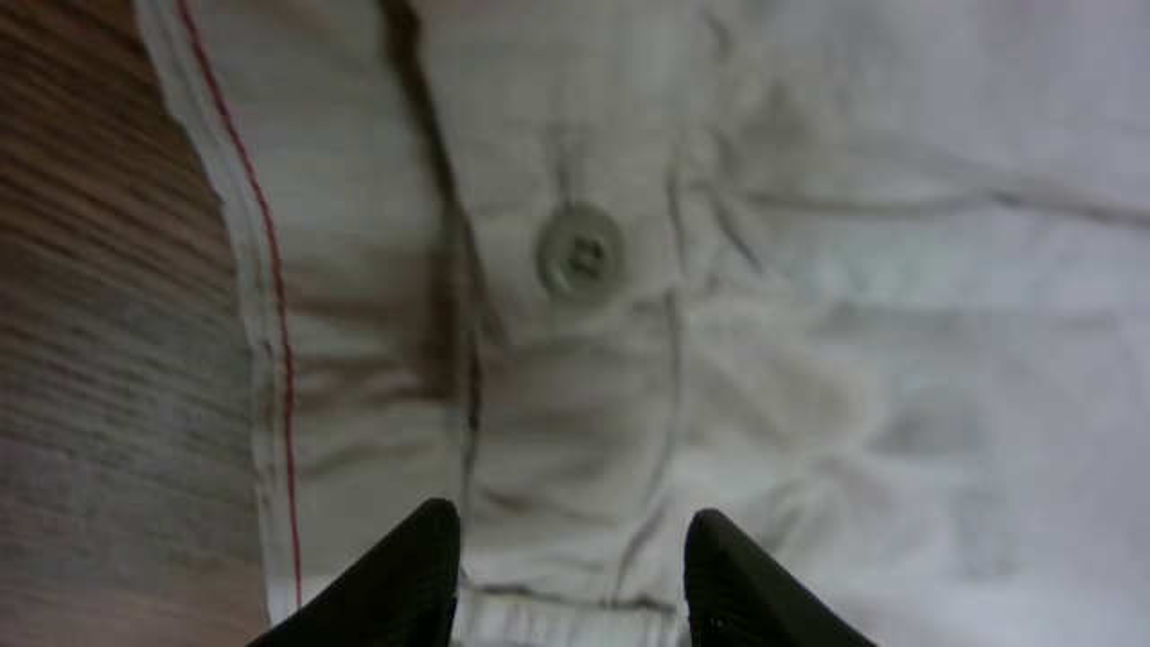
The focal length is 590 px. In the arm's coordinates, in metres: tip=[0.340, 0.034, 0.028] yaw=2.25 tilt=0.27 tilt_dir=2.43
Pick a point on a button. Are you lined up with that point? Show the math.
Button: at (583, 252)
Going straight down, the gripper lands at: (527, 411)
Gap right in the image ≈ 0.013 m
Gap up in the image ≈ 0.035 m
Image right, in the arm's axes = (cos(yaw), sin(yaw)) = (cos(2.25), sin(2.25)) = (-0.628, 0.778)
Image up, in the arm's axes = (-sin(yaw), cos(yaw)) = (-0.778, -0.628)
Move = gap right × image right + gap up × image up = 0.013 × (-0.628, 0.778) + 0.035 × (-0.778, -0.628) = (-0.035, -0.012) m
Target = tip + move = (0.340, 0.034) + (-0.035, -0.012) = (0.305, 0.022) m
Length of the move = √((-0.035)² + (-0.012)²) = 0.037 m
Lined up (within 0.02 m)? 0.037 ≥ 0.02, so no
